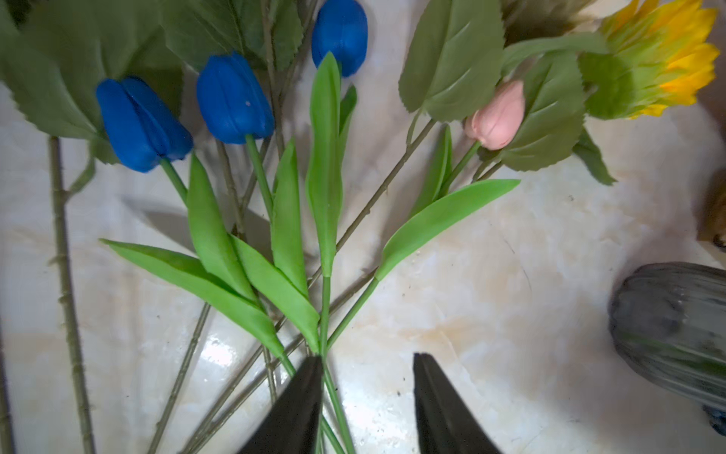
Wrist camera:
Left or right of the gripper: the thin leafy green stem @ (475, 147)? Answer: right
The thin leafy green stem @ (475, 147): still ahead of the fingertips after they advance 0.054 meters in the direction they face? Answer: yes
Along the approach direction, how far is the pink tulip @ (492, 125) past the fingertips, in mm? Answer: 123 millimeters
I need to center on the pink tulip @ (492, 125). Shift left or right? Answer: right
